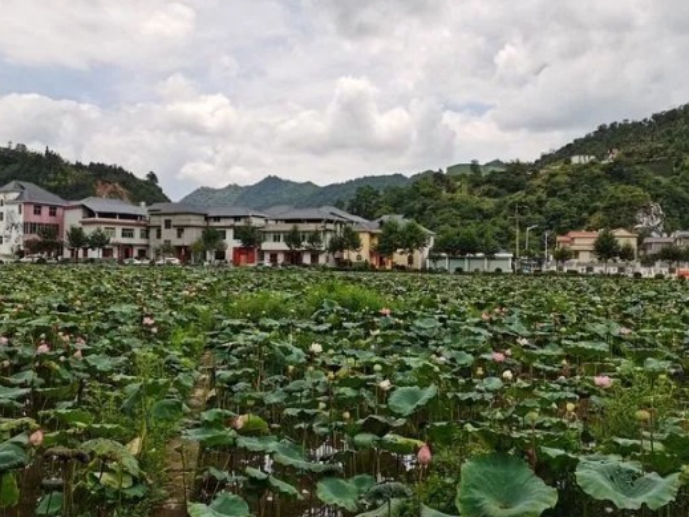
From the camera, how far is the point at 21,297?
39.6 ft

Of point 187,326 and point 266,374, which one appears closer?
point 266,374

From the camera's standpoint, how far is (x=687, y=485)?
3.57m

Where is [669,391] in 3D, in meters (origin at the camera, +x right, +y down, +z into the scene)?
(2.91, 1.19, 5.66)

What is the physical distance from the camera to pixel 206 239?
58.8 metres

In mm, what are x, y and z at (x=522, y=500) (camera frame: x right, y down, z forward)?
(758, 1030, 2725)

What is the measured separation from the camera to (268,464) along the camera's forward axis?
5072 mm

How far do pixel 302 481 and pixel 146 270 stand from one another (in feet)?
97.8

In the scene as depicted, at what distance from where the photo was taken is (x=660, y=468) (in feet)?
9.72

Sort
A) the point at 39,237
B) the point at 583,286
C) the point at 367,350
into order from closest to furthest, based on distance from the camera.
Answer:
1. the point at 367,350
2. the point at 583,286
3. the point at 39,237

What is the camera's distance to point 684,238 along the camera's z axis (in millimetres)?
67201

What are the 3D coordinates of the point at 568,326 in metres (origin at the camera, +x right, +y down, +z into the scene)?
(3.29, 1.00, 9.36)

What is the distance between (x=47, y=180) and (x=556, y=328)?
268 feet

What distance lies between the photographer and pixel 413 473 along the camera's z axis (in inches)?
189

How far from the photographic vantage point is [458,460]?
4.65 m

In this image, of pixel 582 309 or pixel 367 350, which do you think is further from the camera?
pixel 582 309

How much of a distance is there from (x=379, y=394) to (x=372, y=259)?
58185 millimetres

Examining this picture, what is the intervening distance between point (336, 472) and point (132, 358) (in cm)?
408

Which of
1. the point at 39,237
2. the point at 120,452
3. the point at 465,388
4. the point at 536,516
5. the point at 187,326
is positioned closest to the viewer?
the point at 536,516

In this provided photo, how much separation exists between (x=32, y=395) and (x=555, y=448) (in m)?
4.70

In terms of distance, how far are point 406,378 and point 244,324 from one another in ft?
12.0

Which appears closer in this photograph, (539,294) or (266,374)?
(266,374)

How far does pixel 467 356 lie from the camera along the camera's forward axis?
248 inches
